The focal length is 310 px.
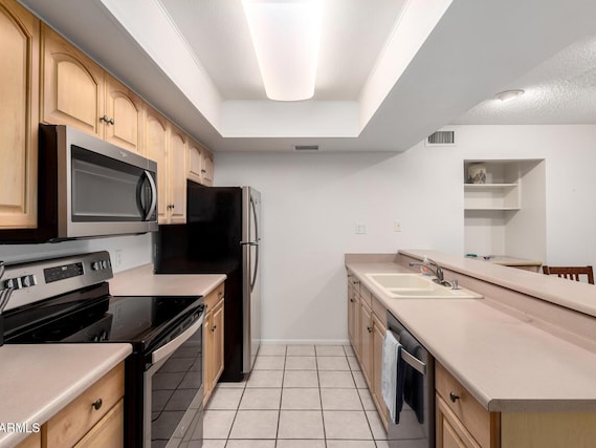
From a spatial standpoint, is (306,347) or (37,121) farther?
(306,347)

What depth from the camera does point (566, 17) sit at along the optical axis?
1.17 meters

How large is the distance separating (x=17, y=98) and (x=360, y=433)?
93.3 inches

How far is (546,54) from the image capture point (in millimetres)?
1434

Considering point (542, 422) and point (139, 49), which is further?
point (139, 49)

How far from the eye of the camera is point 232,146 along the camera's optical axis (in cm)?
315

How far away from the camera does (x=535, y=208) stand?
136 inches

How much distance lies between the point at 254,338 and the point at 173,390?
5.07ft

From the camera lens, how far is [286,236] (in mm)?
3411

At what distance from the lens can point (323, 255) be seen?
135 inches

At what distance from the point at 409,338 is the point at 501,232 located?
310cm

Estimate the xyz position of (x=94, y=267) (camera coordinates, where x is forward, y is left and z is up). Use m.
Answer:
(1.72, 1.12, -0.24)

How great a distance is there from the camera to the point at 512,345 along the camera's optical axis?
1135 mm

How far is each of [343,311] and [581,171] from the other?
3065 millimetres

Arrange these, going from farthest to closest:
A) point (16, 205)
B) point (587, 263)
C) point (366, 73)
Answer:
point (587, 263), point (366, 73), point (16, 205)

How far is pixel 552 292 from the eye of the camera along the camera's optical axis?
1317 millimetres

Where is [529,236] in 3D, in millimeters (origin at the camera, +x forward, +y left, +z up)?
(3478, -2626, -142)

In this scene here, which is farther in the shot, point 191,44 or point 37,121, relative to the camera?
point 191,44

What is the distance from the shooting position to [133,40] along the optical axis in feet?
4.34

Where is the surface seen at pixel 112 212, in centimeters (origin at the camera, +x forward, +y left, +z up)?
(144, 86, 5)

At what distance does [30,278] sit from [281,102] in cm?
225

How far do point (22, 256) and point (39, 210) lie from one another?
45 cm

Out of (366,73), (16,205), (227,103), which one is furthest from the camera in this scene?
(227,103)
